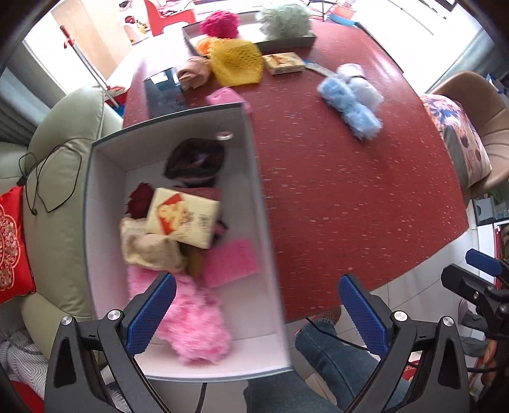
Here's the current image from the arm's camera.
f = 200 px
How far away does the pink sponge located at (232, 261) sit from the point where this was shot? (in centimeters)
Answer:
Roughly 23.6 cm
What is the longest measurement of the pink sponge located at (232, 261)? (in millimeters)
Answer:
Roughly 67 mm
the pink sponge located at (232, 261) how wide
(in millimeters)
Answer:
Roughly 45 mm
